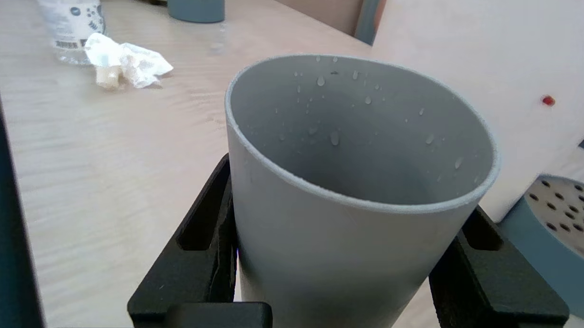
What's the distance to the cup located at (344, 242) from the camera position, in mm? around 58 mm
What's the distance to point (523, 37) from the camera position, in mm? around 199 mm
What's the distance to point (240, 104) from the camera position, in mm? around 85 mm
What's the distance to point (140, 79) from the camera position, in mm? around 423 mm
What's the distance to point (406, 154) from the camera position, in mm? around 104 mm
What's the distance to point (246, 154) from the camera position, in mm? around 61 mm
